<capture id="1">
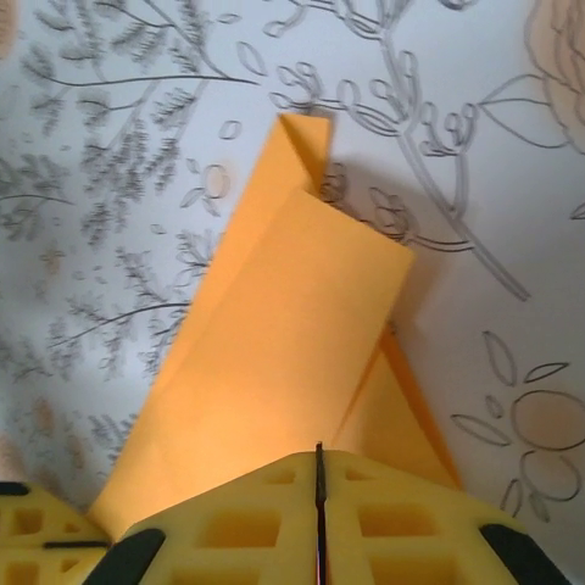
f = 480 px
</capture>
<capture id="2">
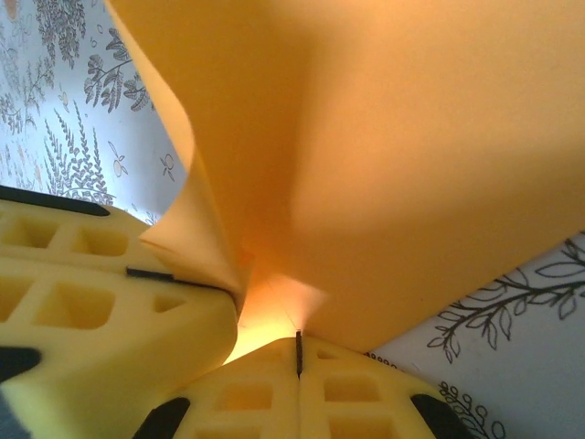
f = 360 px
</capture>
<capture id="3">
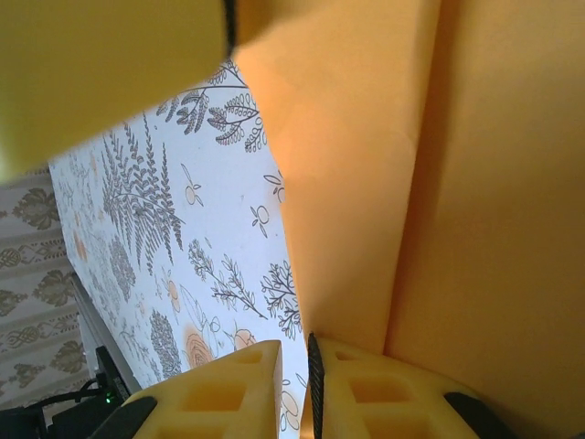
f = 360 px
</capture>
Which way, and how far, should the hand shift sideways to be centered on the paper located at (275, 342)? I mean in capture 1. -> Left 10 mm
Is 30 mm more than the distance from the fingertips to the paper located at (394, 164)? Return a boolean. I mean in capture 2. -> False
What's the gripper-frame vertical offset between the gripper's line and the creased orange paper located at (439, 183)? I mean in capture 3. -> Up 51 mm
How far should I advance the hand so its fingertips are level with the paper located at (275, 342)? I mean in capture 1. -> 25 mm
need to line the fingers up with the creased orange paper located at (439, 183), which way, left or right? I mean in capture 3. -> Right
